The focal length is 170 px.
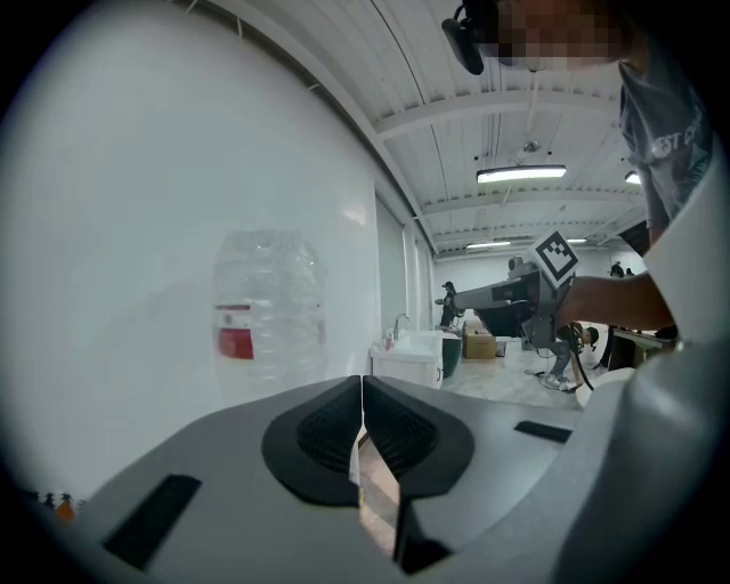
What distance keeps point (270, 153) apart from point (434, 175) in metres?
2.020

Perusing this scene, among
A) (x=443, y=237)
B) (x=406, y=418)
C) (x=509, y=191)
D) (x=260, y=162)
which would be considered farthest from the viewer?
(x=443, y=237)

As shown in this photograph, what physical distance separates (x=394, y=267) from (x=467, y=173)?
5.124 feet

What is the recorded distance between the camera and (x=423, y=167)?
5.642 feet

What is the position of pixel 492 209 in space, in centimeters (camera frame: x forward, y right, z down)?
(235.7, 220.3, -141.6)

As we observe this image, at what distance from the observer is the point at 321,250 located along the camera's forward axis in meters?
0.839

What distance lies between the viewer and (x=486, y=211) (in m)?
2.467

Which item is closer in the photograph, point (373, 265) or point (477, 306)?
point (477, 306)

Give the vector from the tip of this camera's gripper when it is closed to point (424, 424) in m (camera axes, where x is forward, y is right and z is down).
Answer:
(-0.053, 0.017, 0.001)

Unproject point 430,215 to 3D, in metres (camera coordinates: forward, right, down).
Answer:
(2.582, 1.114, -1.273)

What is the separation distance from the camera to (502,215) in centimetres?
246.9

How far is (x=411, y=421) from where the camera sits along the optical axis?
6.4 centimetres

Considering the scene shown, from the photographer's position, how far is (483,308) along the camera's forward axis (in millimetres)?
215

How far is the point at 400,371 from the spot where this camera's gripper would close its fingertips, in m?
1.211

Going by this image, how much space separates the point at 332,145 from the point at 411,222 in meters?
1.978

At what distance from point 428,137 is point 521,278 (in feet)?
6.301

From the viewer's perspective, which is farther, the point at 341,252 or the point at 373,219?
the point at 373,219

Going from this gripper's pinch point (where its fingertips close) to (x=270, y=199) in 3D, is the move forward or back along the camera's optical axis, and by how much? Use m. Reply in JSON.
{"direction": "forward", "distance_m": 0.481}

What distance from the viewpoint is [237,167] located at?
454 millimetres

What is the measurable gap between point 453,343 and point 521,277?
6.275 feet

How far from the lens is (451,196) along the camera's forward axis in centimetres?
225.3

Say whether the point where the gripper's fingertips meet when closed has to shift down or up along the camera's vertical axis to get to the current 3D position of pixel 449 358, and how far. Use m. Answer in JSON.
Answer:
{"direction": "down", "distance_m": 0.749}

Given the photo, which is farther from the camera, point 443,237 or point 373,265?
point 443,237

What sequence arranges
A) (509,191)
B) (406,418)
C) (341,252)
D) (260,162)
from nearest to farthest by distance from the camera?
1. (406,418)
2. (260,162)
3. (341,252)
4. (509,191)

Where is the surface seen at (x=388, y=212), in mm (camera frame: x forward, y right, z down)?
(2213, 349, -1089)

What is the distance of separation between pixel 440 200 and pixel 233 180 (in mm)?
2740

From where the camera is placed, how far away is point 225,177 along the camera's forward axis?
42.2cm
